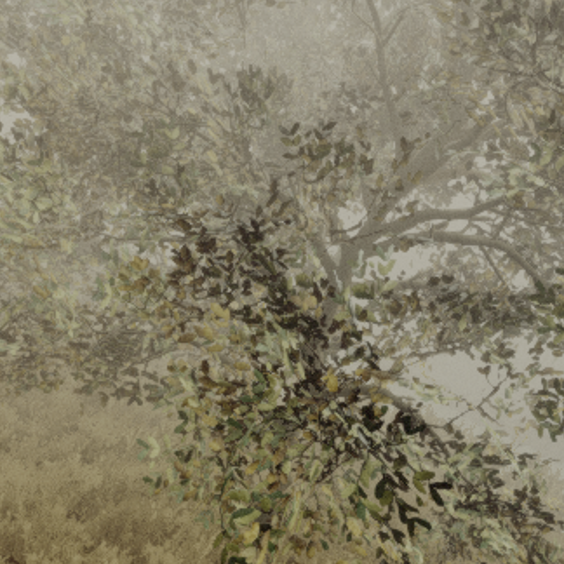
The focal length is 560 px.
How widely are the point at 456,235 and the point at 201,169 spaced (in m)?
3.29

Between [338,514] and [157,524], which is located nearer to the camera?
[338,514]

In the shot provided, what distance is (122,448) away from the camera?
30.8 feet

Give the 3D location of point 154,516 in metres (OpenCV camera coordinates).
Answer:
(-1.43, 2.75, 6.70)

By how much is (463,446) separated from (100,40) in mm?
7427

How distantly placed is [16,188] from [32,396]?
18.9 feet

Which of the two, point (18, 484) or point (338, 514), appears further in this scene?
point (18, 484)

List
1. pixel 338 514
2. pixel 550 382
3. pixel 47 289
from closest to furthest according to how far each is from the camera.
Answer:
pixel 338 514 < pixel 550 382 < pixel 47 289

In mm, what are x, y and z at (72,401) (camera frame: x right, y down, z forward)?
(-3393, 2025, 9931)

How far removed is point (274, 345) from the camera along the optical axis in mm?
3714

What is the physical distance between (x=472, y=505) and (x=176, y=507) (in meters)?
3.95

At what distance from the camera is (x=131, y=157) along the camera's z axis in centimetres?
761

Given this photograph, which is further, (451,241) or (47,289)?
(451,241)

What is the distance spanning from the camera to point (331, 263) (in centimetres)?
755

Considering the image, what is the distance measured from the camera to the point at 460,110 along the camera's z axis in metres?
7.81

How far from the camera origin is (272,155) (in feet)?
33.9

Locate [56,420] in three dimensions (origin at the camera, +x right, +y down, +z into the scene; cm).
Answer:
(-340, 218, 926)

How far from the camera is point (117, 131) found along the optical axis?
25.1 ft

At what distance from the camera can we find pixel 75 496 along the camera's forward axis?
7.34 meters

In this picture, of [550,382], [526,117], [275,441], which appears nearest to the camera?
[275,441]

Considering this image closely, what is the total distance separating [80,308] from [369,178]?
14.8 feet

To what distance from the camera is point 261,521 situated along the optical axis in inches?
300

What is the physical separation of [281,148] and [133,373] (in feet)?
15.3
